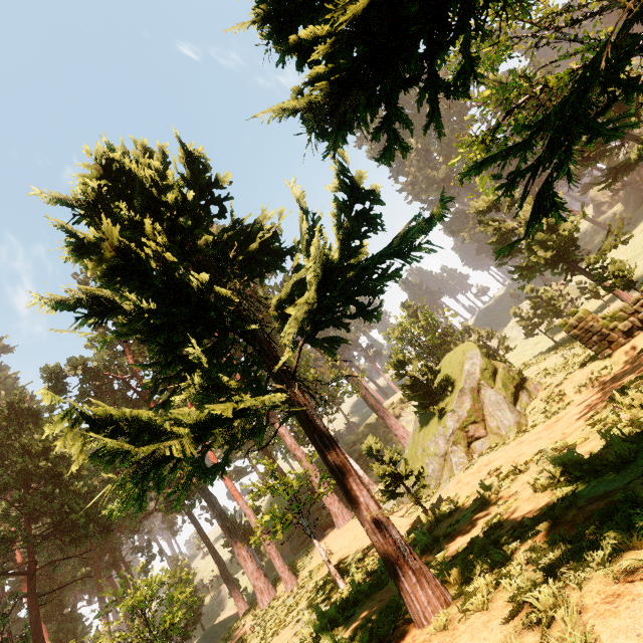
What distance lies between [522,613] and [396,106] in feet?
15.6

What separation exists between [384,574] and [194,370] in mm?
8099

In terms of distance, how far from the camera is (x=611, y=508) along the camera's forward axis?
3646mm

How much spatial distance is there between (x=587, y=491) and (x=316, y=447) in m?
4.04

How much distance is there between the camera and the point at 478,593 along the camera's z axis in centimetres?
344

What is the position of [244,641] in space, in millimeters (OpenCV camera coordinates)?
(-4344, 18087, 18172)

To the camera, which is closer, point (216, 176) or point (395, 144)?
point (395, 144)

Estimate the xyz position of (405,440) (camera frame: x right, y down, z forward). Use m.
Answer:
(9.95, 14.12, 38.12)

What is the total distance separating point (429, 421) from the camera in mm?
18266

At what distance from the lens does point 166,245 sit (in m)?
5.15

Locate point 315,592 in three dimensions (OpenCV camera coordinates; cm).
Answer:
(-24, 1173, 1393)

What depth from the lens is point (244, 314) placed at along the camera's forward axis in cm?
626

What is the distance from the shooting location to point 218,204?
7344mm

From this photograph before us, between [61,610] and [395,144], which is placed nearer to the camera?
[395,144]

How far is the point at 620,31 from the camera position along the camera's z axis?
95.5 inches

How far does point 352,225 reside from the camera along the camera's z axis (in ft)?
14.6

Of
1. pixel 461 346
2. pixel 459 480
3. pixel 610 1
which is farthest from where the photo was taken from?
pixel 461 346

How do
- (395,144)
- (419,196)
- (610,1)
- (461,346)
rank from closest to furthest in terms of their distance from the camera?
1. (395,144)
2. (610,1)
3. (461,346)
4. (419,196)

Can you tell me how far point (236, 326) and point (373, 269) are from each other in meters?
2.45

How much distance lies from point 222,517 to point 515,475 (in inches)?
842

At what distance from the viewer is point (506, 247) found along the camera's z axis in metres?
4.17

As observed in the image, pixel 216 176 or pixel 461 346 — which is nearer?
pixel 216 176

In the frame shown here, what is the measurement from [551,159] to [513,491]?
7490mm
